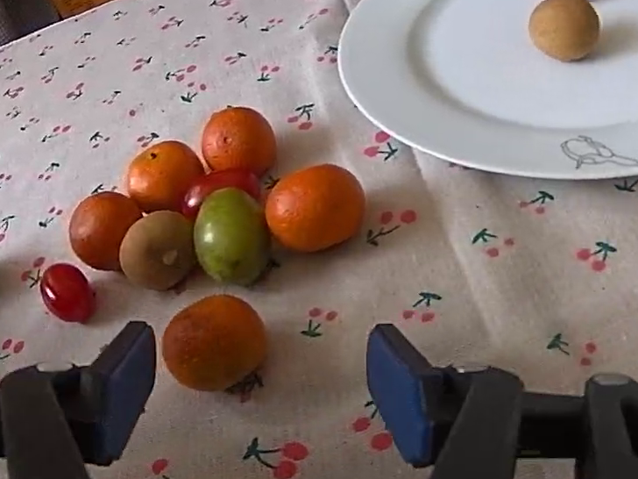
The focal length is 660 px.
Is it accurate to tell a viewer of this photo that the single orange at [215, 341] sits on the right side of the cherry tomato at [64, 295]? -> yes
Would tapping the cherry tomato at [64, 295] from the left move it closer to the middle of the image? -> yes
